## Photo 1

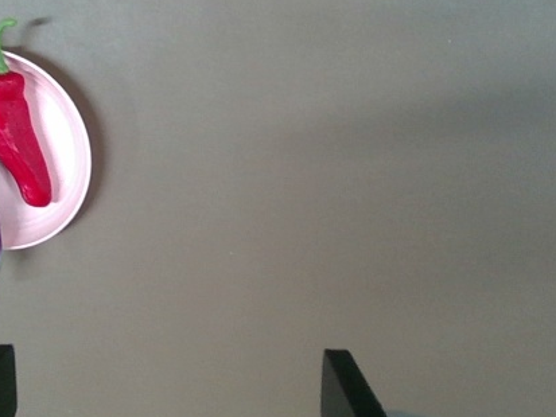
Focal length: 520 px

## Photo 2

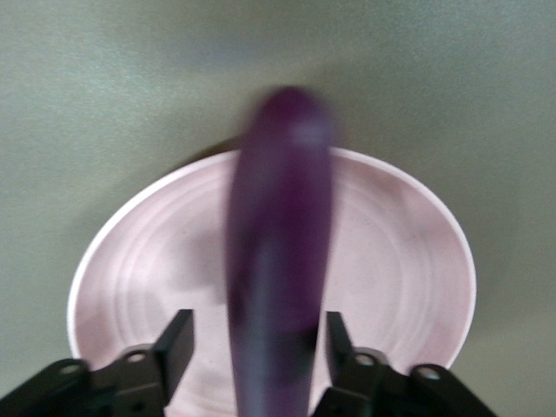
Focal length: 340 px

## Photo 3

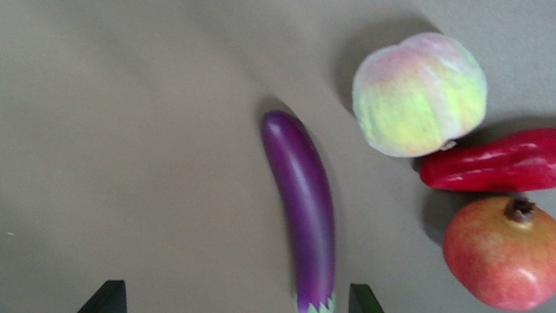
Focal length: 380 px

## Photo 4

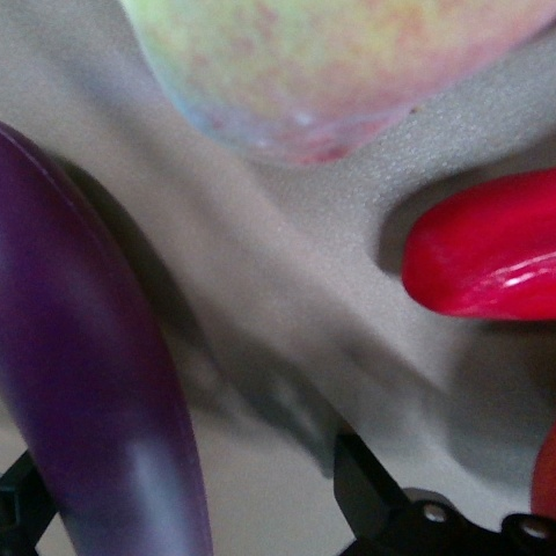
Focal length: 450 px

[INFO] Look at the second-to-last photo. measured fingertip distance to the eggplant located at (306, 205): 14.6cm.
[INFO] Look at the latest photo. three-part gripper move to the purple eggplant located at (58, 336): Left 2.9cm, up 5.6cm, back 6.0cm.
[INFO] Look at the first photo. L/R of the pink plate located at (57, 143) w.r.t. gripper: Left.
